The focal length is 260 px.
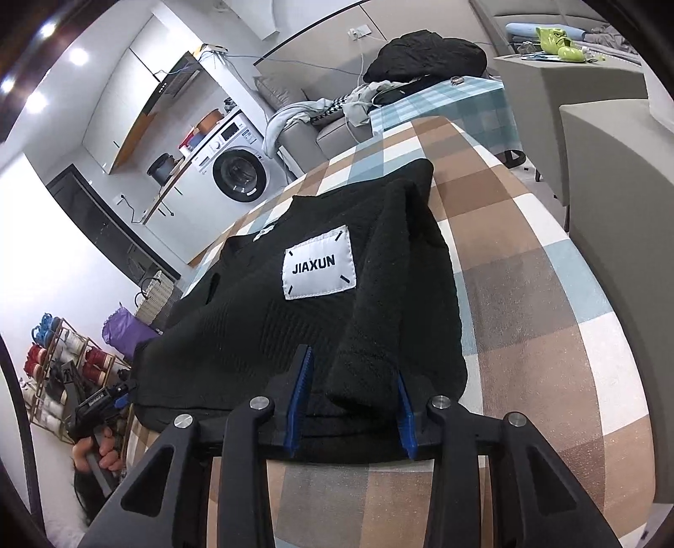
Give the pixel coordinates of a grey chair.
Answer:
[611,253]

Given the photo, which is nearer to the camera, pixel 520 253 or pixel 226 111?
pixel 520 253

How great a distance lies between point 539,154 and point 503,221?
2.171 feet

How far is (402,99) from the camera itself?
1.052m

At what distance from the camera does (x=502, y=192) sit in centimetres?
19.3

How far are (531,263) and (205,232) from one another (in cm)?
281.9

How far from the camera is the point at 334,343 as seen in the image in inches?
7.05

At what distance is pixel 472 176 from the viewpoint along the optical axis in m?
0.229

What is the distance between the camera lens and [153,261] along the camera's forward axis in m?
2.431

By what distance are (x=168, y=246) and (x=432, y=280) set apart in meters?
3.270

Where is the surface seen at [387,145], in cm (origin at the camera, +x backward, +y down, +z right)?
(-41.1, -26.0, 7.2)

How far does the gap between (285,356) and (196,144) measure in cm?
235.2

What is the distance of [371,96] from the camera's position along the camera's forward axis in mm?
1158

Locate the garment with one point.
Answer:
(379,274)

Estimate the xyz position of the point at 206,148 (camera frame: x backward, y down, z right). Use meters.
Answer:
(-1.635, -1.147, -1.154)

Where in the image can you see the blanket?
(527, 295)

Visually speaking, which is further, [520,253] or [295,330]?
[295,330]

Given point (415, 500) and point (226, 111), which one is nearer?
point (415, 500)

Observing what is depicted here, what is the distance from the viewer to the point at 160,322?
1.378 m

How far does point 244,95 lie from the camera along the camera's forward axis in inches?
53.29
